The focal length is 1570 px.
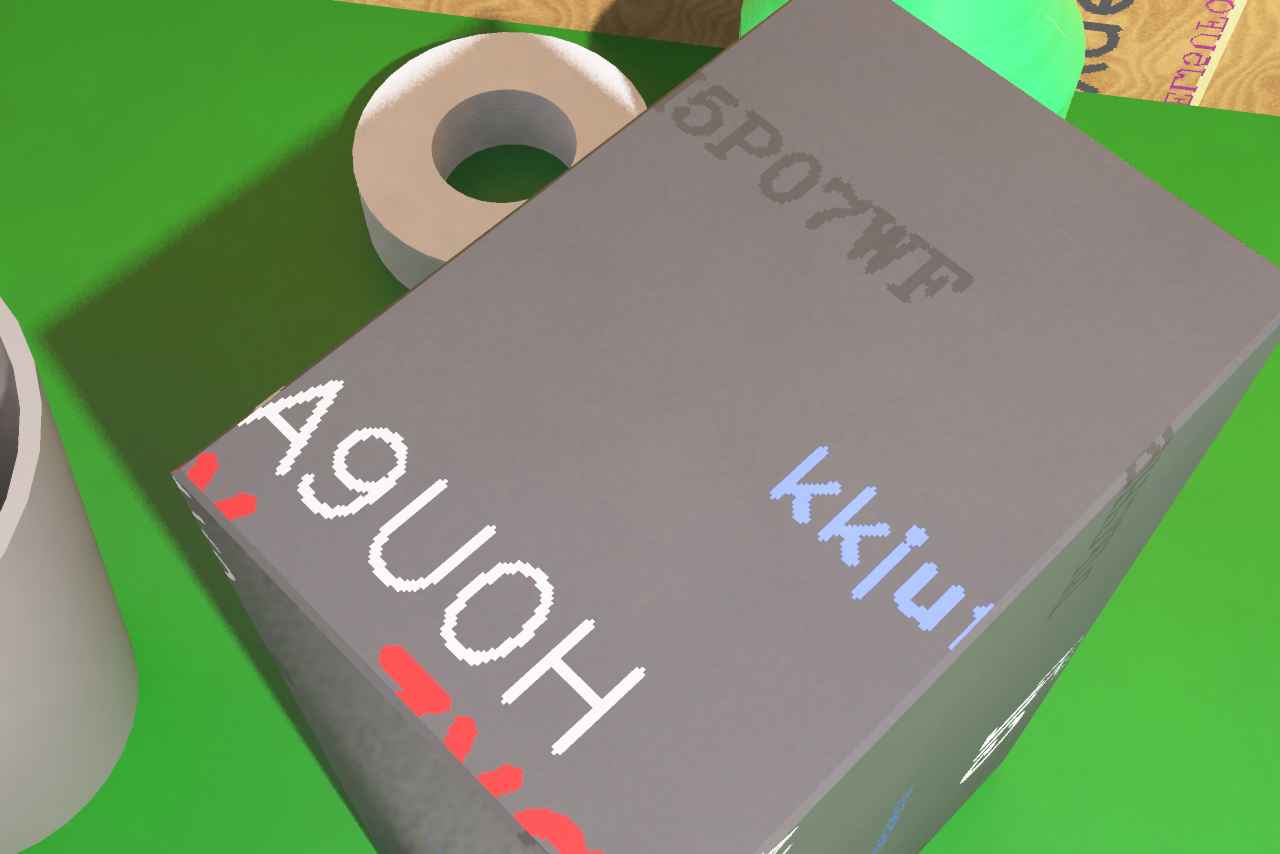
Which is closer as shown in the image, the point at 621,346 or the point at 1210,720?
the point at 621,346

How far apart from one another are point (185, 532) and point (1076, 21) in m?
0.197

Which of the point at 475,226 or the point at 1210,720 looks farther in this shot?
the point at 475,226

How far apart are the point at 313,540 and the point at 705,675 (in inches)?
1.51

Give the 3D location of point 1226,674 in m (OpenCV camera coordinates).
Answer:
(0.114, 0.048, 0.306)

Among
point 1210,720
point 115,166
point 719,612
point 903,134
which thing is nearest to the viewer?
point 719,612

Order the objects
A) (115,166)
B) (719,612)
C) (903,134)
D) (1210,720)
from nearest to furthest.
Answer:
(719,612) < (903,134) < (1210,720) < (115,166)

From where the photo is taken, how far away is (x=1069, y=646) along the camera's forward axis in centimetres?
23.2

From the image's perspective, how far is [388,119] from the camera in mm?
350

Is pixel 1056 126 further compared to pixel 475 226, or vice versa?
pixel 475 226

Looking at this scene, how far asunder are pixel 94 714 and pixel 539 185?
15.7 cm

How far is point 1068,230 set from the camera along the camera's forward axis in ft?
0.537

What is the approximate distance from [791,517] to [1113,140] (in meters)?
0.256

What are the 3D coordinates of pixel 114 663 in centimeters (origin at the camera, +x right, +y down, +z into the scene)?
(-9.3, 4.2, 27.9)

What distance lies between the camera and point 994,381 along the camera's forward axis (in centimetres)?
15.5

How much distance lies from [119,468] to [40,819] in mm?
78

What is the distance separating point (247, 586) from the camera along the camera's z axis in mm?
163

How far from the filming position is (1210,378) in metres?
0.155

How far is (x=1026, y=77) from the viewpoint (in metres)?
0.254

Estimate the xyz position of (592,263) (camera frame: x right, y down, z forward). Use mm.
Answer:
(-5, -17, 162)

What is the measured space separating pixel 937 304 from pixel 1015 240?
0.039 ft

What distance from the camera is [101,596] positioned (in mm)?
266

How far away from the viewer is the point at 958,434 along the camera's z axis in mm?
152
